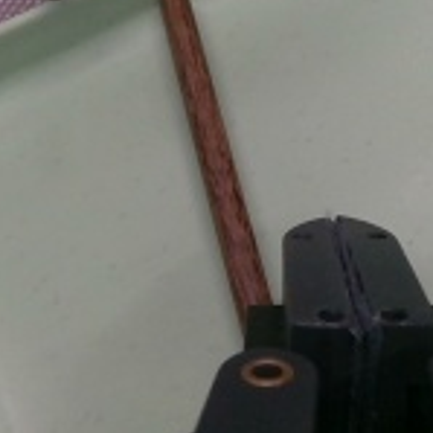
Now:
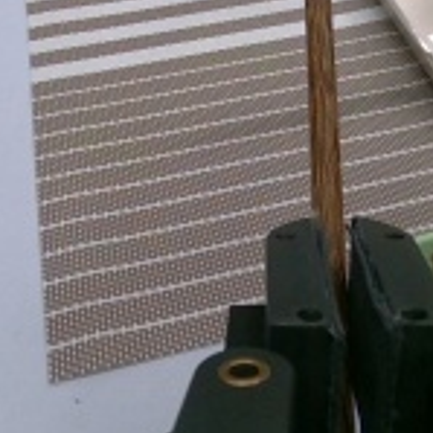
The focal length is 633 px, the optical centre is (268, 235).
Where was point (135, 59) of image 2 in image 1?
out of view
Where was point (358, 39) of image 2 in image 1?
out of view
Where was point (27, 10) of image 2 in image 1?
out of view
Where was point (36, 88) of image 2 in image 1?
out of view
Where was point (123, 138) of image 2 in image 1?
out of view
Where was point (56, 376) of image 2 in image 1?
out of view
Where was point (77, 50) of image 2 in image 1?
out of view
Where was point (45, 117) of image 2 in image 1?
out of view
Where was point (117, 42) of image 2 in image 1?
out of view
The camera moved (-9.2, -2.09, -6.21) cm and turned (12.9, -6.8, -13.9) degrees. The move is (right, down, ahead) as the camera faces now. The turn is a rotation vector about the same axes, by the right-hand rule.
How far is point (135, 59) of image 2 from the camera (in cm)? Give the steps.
Same point in image 1: out of view, so can't triangulate
Estimated depth ≈ 29.2 cm
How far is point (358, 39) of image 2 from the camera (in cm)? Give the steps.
Same point in image 1: out of view, so can't triangulate
Estimated depth ≈ 29.8 cm
